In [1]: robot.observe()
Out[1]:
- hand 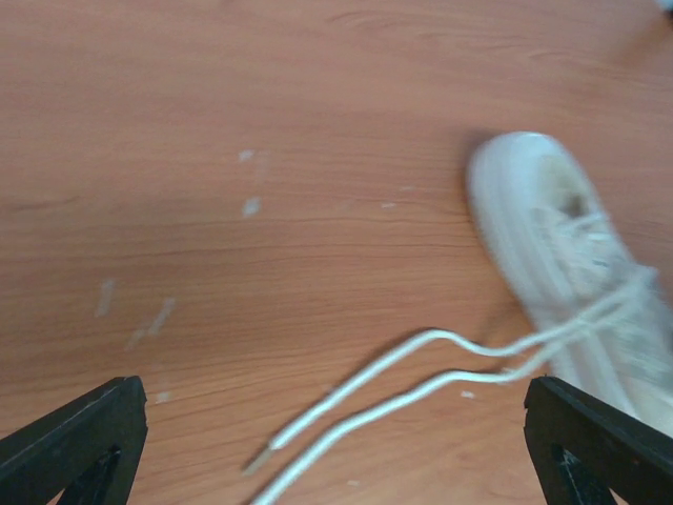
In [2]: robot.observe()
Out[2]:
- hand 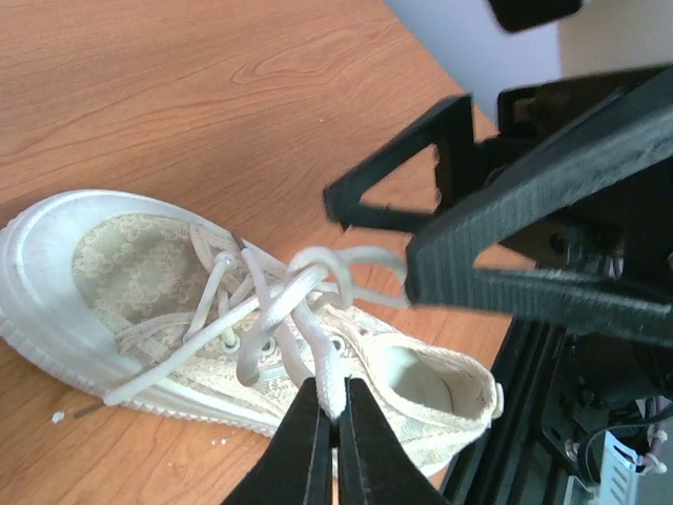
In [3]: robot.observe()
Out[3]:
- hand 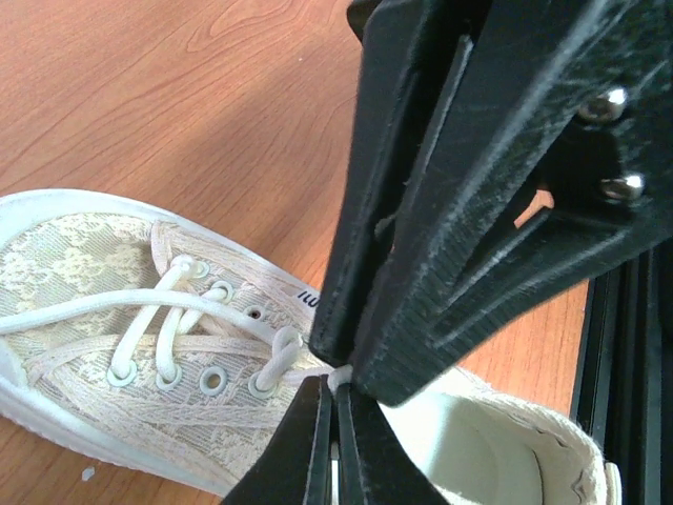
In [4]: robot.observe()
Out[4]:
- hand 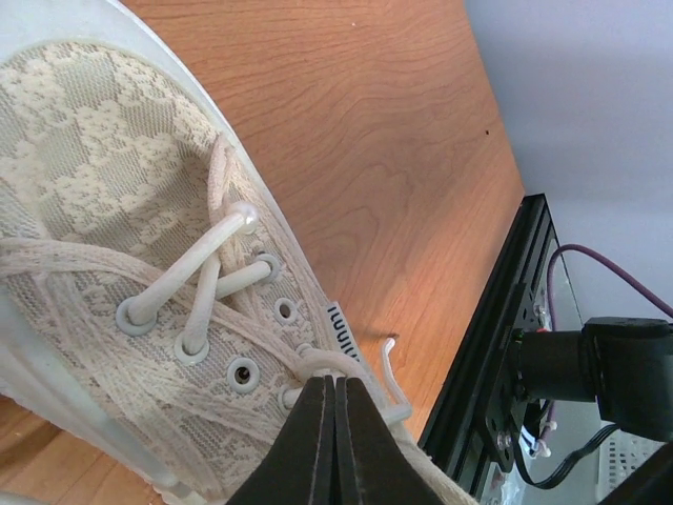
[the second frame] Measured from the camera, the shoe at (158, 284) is 196 millimeters away.
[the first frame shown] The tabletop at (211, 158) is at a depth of 262 millimeters.
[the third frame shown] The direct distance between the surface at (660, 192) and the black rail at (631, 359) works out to 214 millimeters.
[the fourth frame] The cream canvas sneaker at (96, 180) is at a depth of 108 millimeters.
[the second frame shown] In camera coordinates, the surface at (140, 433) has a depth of 193 millimeters.
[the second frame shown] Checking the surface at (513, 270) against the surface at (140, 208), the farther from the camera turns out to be the surface at (140, 208).
